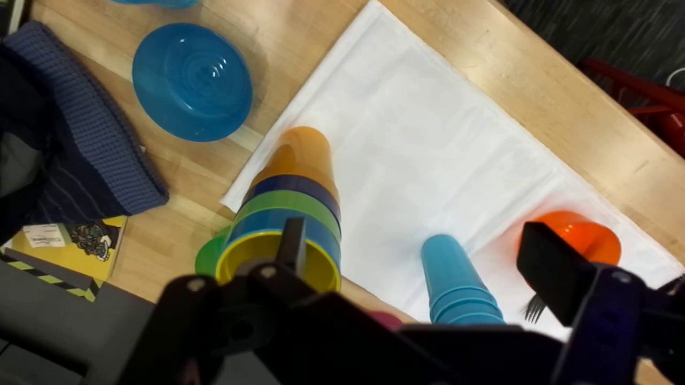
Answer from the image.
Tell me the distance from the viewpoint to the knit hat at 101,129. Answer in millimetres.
The distance between the lens and the knit hat at 101,129 is 439 mm.

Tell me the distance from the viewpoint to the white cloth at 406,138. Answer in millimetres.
The distance between the lens and the white cloth at 406,138 is 471 mm.

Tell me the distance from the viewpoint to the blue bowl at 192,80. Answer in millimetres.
The distance between the lens and the blue bowl at 192,80 is 442 mm.

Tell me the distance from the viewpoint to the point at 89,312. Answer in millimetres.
The distance between the lens and the point at 89,312 is 2137 mm.

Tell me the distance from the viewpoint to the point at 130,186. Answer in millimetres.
The distance between the lens and the point at 130,186 is 468 mm.

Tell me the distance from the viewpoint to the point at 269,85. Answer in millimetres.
The distance between the lens and the point at 269,85 is 443 mm.

